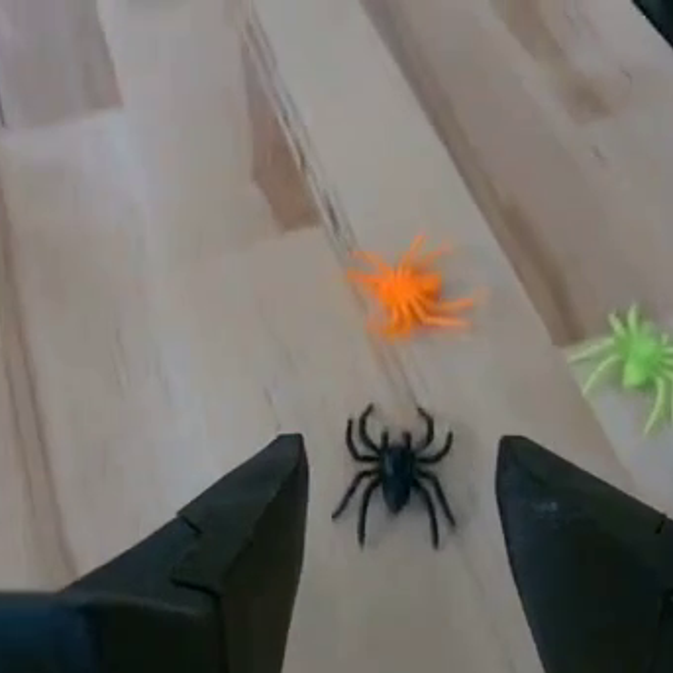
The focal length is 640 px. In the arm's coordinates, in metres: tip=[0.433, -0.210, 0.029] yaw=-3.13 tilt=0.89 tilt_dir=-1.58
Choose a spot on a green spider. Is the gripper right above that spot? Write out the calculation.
Green spider: at (636, 358)
Where the gripper would land: (395, 528)
Gap right in the picture ≈ 0.064 m
Gap up in the picture ≈ 0.043 m
Picture right, in the arm's axes = (cos(yaw), sin(yaw)) = (cos(-3.13), sin(-3.13)) = (-1.000, -0.012)
Picture up, in the arm's axes = (-sin(yaw), cos(yaw)) = (0.012, -1.000)
Move = gap right · picture right + gap up · picture up = 0.064 · (-1.000, -0.012) + 0.043 · (0.012, -1.000) = (-0.063, -0.044) m
New position = tip + move = (0.433, -0.210) + (-0.063, -0.044) = (0.370, -0.254) m
Length of the move = √((-0.063)² + (-0.044)²) = 0.077 m
Lined up (within 0.02 m)? 0.077 ≥ 0.02, so no
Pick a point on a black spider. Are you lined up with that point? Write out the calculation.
Black spider: at (393, 475)
Where the gripper would land: (395, 528)
Gap right in the picture ≈ 0.000 m
Gap up in the picture ≈ 0.012 m
Picture right, in the arm's axes = (cos(yaw), sin(yaw)) = (cos(-3.13), sin(-3.13)) = (-1.000, -0.012)
Picture up, in the arm's axes = (-sin(yaw), cos(yaw)) = (0.012, -1.000)
Move = gap right · picture right + gap up · picture up = 0.000 · (-1.000, -0.012) + 0.012 · (0.012, -1.000) = (0.000, -0.012) m
New position = tip + move = (0.433, -0.210) + (0.000, -0.012) = (0.433, -0.222) m
Length of the move = √(0.000² + (-0.012)²) = 0.012 m
Lined up (within 0.02 m)? 0.012 < 0.02, so yes
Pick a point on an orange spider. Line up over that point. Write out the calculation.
Orange spider: at (407, 295)
Where the gripper would land: (395, 528)
Gap right in the picture ≈ 0.005 m
Gap up in the picture ≈ 0.060 m
Picture right, in the arm's axes = (cos(yaw), sin(yaw)) = (cos(-3.13), sin(-3.13)) = (-1.000, -0.012)
Picture up, in the arm's axes = (-sin(yaw), cos(yaw)) = (0.012, -1.000)
Move = gap right · picture right + gap up · picture up = 0.005 · (-1.000, -0.012) + 0.060 · (0.012, -1.000) = (-0.004, -0.060) m
New position = tip + move = (0.433, -0.210) + (-0.004, -0.060) = (0.429, -0.270) m
Length of the move = √((-0.004)² + (-0.060)²) = 0.060 m
Already lined up (within 0.02 m)? 0.060 ≥ 0.02, so no
